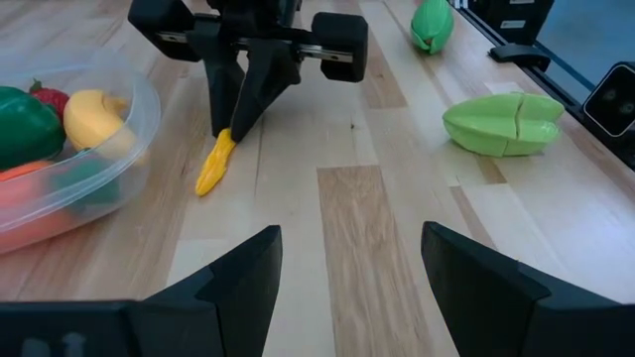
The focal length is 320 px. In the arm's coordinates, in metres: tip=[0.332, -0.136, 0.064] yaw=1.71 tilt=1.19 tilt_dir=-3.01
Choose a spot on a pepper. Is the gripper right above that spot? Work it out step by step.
Pepper: at (32, 130)
Going straight down, the gripper lands at: (336, 333)
Gap right in the picture: about -0.196 m
Gap up in the picture: about 0.105 m
Picture right, in the arm's axes = (cos(yaw), sin(yaw)) = (cos(1.71), sin(1.71)) = (-0.139, 0.990)
Picture up, in the arm's axes = (-sin(yaw), cos(yaw)) = (-0.990, -0.139)
Move = gap right * picture right + gap up * picture up = -0.196 * (-0.139, 0.990) + 0.105 * (-0.990, -0.139) = (-0.077, -0.209) m
Goal = tip + move = (0.332, -0.136) + (-0.077, -0.209) = (0.255, -0.345) m
Length of the move = sqrt((-0.077)^2 + (-0.209)^2) = 0.223 m
Lined up (within 0.02 m)? 0.223 >= 0.02, so no
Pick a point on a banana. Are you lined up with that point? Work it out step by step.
Banana: at (93, 122)
Going straight down, the gripper lands at: (336, 333)
Gap right in the picture: about -0.167 m
Gap up in the picture: about 0.121 m
Picture right, in the arm's axes = (cos(yaw), sin(yaw)) = (cos(1.71), sin(1.71)) = (-0.139, 0.990)
Picture up, in the arm's axes = (-sin(yaw), cos(yaw)) = (-0.990, -0.139)
Move = gap right * picture right + gap up * picture up = -0.167 * (-0.139, 0.990) + 0.121 * (-0.990, -0.139) = (-0.097, -0.182) m
Goal = tip + move = (0.332, -0.136) + (-0.097, -0.182) = (0.235, -0.318) m
Length of the move = sqrt((-0.097)^2 + (-0.182)^2) = 0.206 m
Lined up (within 0.02 m)? 0.206 >= 0.02, so no
